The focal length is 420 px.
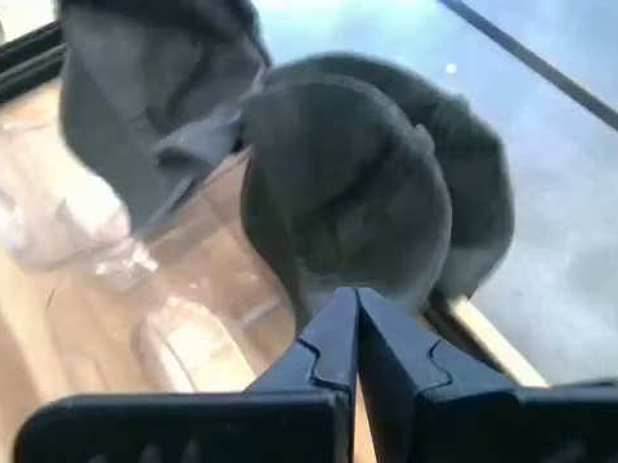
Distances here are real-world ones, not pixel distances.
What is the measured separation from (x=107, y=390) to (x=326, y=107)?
12.51 inches

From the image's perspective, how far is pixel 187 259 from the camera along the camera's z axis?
436mm

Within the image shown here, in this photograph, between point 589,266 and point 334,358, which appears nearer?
point 334,358

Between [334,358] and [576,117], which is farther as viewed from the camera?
[576,117]

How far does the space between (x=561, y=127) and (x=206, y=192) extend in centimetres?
152.4

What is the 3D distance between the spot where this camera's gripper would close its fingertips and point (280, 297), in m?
0.31

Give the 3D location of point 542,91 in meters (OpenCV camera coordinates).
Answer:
(0.912, -0.545, 1.592)

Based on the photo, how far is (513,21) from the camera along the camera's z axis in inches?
69.85

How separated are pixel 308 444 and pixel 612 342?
1.47 m

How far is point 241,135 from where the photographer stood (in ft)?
1.03

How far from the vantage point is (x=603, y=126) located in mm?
1505

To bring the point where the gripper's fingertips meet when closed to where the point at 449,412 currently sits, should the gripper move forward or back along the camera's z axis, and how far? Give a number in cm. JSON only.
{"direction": "back", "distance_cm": 6.0}

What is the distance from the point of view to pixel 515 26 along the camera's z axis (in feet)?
5.78

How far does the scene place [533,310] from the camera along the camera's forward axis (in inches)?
48.45

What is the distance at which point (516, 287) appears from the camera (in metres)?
1.26

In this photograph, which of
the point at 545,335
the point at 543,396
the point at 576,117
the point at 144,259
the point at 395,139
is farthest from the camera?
the point at 576,117

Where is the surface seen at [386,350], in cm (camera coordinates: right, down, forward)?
(1.4, 2.1, 7.3)

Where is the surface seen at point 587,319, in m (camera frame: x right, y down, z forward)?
(0.829, 0.262, 1.207)

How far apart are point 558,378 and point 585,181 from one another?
69.3 cm

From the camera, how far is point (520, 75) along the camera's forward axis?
5.364 feet

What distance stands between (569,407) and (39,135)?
2.018ft

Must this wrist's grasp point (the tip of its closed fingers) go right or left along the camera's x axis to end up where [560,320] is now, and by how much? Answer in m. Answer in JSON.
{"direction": "right", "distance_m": 0.735}

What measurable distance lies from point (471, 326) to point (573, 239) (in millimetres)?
1179

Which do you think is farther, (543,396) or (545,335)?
(545,335)

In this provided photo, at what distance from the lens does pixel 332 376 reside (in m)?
0.06

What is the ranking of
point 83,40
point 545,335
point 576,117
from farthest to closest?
point 576,117
point 545,335
point 83,40

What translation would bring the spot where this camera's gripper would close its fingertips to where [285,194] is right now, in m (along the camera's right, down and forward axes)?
(-0.031, -0.046, 0.203)
